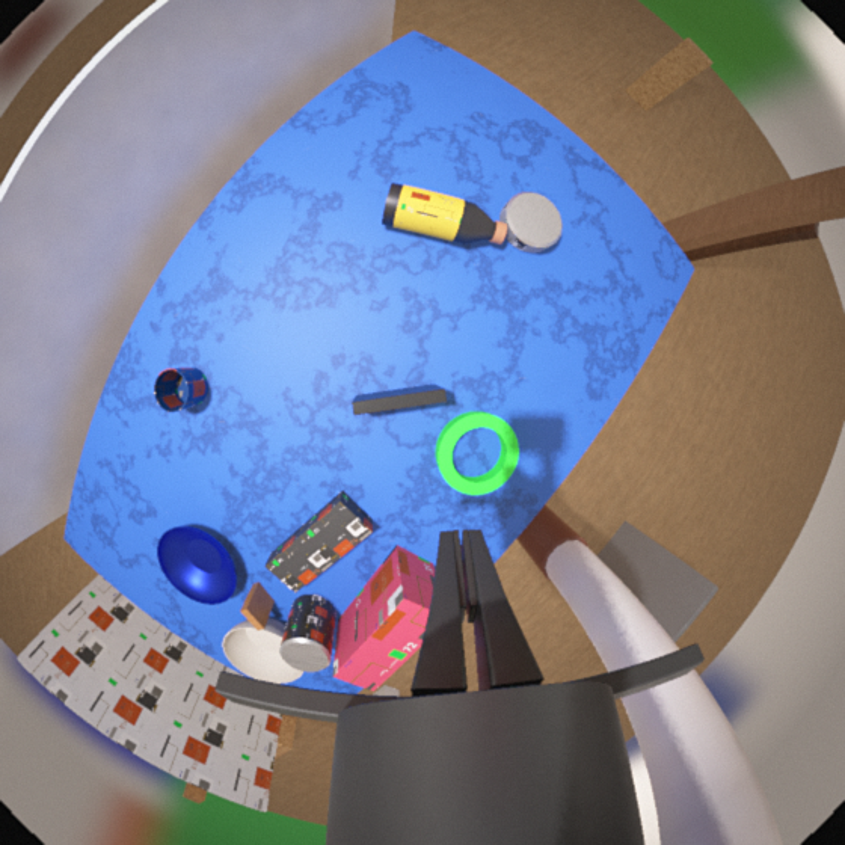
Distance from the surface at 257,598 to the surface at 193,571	12.6 cm
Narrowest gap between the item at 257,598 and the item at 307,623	2.9 cm
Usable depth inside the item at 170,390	5.7 cm
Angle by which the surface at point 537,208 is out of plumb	90°
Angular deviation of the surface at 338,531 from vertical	90°
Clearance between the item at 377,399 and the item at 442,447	4.0 cm
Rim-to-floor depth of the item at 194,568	3.6 cm
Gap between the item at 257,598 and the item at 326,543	6.1 cm
